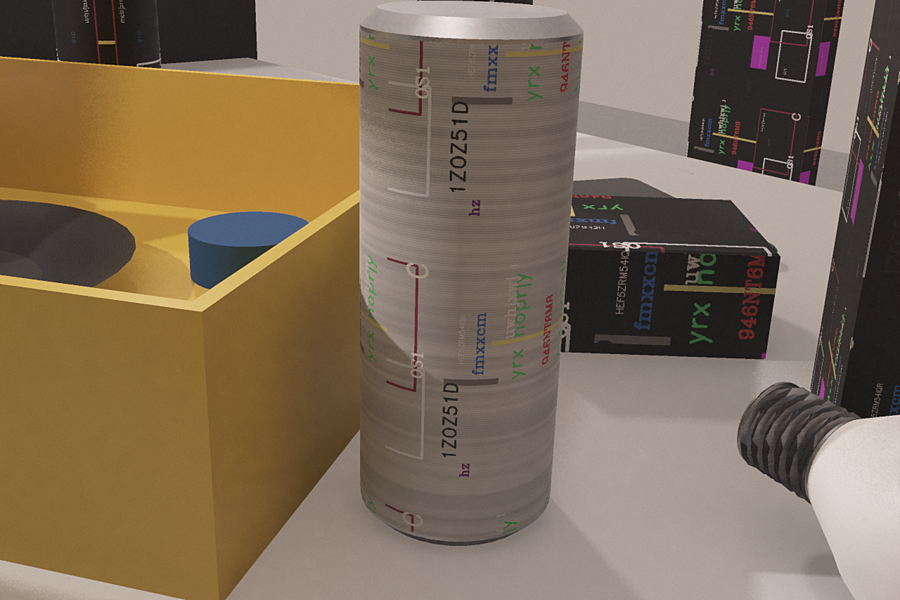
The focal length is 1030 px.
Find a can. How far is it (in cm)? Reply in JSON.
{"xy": [463, 261], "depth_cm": 23.8}
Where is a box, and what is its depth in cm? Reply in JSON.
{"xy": [666, 279], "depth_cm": 37.9}
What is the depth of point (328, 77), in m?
1.01
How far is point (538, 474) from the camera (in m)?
0.27
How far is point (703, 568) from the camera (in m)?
0.26
